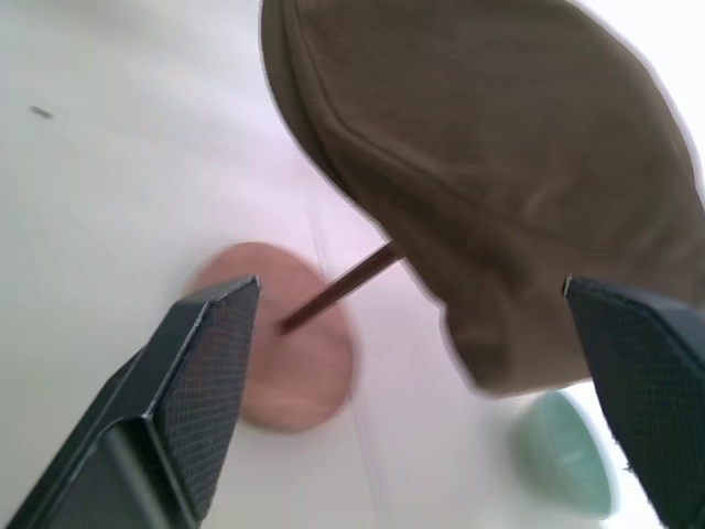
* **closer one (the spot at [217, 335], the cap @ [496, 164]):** The spot at [217, 335].
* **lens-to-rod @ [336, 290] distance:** 0.281 metres.
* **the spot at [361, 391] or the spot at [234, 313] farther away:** The spot at [361, 391].
